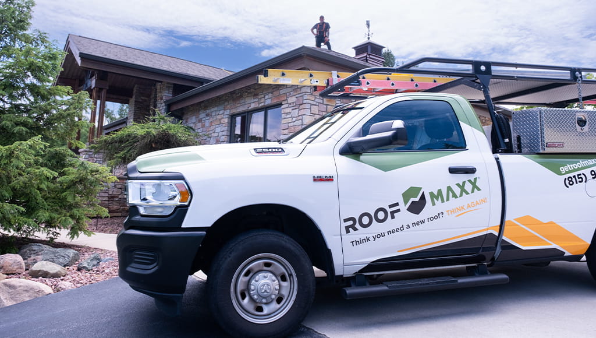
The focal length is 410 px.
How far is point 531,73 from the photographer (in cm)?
425

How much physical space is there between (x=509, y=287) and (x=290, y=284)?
2762mm

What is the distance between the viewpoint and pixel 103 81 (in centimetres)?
1484

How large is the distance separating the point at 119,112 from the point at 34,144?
54.0 meters

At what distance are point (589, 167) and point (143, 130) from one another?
9572 mm

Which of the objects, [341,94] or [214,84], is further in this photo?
[214,84]

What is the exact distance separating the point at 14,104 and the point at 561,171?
8.12m

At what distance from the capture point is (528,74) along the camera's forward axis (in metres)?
4.24

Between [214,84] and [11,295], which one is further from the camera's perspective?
[214,84]

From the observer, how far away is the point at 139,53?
16.7 m

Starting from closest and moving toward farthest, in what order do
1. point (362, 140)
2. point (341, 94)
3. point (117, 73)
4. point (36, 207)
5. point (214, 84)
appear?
1. point (362, 140)
2. point (341, 94)
3. point (36, 207)
4. point (214, 84)
5. point (117, 73)

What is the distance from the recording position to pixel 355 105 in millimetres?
3896

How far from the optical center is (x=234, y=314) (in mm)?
2861

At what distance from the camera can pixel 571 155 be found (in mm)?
3986

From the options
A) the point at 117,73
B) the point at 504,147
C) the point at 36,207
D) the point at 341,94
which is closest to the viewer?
the point at 504,147

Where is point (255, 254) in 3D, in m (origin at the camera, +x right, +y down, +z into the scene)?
(-0.30, 0.60, 2.93)

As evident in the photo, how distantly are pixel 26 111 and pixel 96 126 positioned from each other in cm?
944

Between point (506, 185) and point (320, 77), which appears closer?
point (506, 185)

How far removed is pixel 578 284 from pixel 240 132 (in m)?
8.93

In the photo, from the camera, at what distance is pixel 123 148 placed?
444 inches

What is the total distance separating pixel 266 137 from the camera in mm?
10711

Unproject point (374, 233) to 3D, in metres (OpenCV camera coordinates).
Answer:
(0.60, 0.51, 3.27)

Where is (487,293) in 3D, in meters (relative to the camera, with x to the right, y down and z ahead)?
(1.94, 1.27, 4.25)
